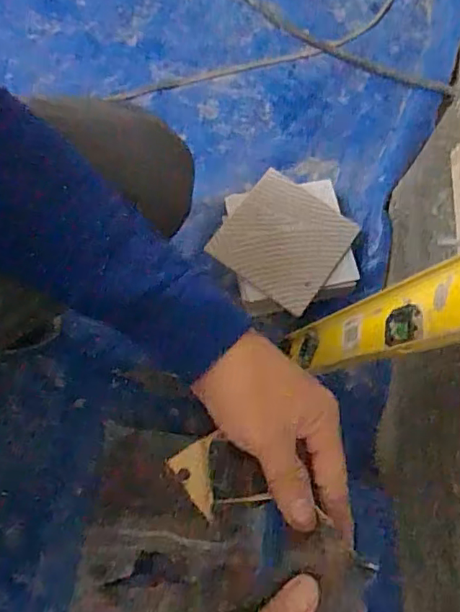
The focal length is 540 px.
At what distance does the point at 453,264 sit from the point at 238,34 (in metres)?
0.671

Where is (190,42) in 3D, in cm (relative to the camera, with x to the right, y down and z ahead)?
(-6.4, -43.8, 85.6)

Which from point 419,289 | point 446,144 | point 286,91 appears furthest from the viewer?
point 286,91

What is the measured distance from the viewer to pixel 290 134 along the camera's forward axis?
31.66 inches

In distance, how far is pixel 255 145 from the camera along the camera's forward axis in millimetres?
793

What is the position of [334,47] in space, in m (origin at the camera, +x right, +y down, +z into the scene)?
(0.174, -0.433, 0.841)

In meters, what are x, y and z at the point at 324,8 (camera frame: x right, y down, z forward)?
(0.164, -0.516, 0.863)

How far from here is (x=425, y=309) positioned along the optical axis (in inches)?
15.45

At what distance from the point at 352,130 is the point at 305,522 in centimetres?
63.5

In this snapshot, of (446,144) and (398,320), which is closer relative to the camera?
(398,320)

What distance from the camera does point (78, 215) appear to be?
453 millimetres

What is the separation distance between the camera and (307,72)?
82.6 cm

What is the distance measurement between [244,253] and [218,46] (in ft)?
1.294

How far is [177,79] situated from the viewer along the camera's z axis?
0.820m

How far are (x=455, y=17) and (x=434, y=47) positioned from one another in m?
0.063

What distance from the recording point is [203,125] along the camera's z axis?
799 mm

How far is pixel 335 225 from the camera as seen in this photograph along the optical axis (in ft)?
2.251

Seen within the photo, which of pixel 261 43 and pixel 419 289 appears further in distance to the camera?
pixel 261 43

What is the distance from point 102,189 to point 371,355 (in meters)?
0.268

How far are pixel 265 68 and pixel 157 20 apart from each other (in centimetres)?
20.0

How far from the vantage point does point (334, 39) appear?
849 millimetres

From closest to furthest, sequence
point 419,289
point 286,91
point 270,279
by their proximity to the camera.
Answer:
point 419,289 < point 270,279 < point 286,91
